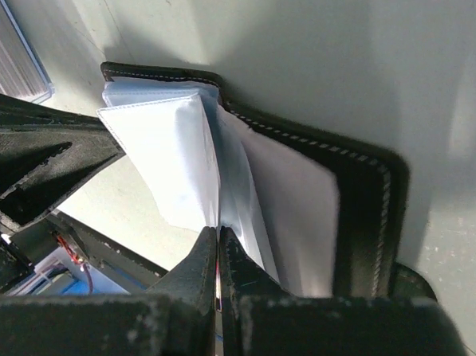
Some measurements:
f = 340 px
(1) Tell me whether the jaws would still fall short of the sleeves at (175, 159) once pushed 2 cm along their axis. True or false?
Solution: True.
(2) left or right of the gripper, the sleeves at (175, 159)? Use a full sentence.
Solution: Relative to the end effector, the sleeves at (175, 159) falls on the left.
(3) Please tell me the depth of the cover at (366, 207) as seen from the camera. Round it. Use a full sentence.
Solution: The depth at the cover at (366, 207) is 12 cm.
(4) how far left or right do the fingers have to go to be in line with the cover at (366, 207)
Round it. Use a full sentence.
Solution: The side offset from the fingertips to the cover at (366, 207) works out to 5 cm to the right.
